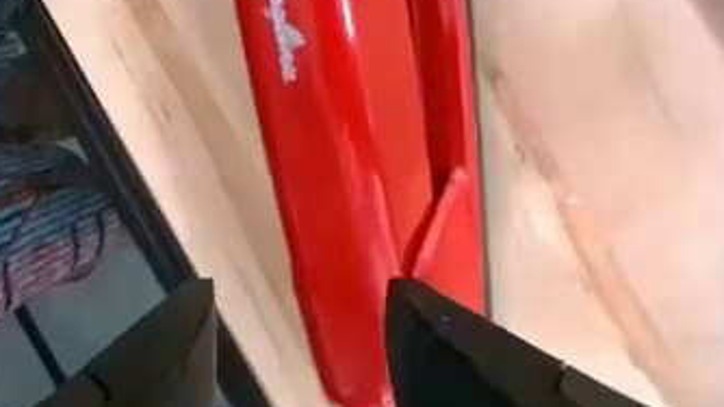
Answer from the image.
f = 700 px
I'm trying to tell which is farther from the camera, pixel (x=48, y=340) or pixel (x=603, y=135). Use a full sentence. In terms of distance to the camera, between pixel (x=48, y=340) and pixel (x=603, y=135) the larger belongs to pixel (x=48, y=340).
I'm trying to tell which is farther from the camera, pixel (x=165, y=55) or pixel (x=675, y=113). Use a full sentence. In terms of distance to the camera, between pixel (x=165, y=55) and pixel (x=675, y=113) the larger belongs to pixel (x=165, y=55).
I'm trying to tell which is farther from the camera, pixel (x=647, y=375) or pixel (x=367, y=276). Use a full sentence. In terms of distance to the camera, between pixel (x=647, y=375) and pixel (x=367, y=276) the larger belongs to pixel (x=647, y=375).
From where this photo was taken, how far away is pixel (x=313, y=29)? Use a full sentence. The estimated depth of pixel (x=313, y=29) from the camera is 13.7 centimeters.
